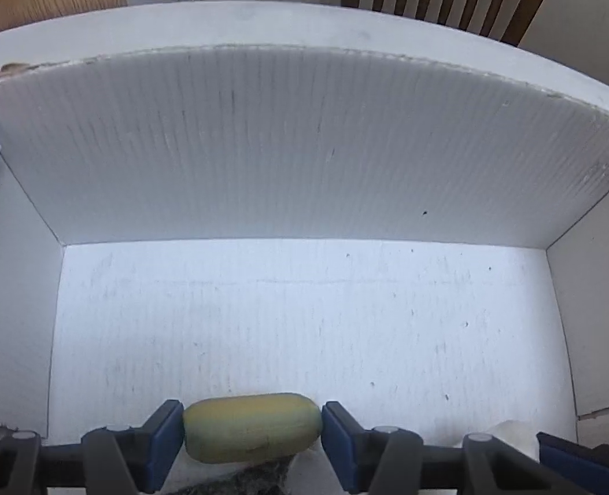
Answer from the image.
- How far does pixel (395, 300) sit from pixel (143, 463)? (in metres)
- 0.145 metres.
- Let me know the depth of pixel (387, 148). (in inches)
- 6.4 inches.
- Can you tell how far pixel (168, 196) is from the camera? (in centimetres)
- 17.7 centimetres.
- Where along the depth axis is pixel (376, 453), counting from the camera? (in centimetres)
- 10.2 centimetres.
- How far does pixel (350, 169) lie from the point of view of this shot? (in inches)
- 6.8 inches.
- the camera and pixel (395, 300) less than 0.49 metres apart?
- Yes.
